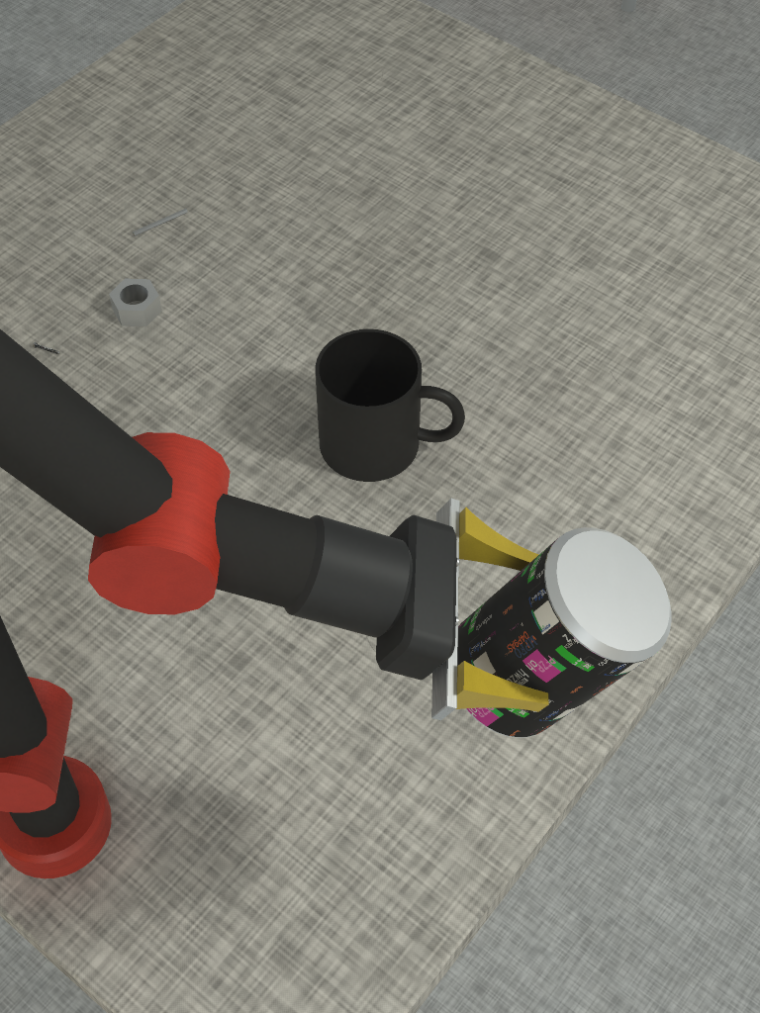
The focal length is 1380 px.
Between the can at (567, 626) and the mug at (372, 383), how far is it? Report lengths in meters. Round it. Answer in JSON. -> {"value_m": 0.5}
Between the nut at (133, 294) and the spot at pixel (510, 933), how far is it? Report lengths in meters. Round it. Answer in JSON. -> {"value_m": 0.9}
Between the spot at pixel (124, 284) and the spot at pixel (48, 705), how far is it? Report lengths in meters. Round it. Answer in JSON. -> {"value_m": 0.5}
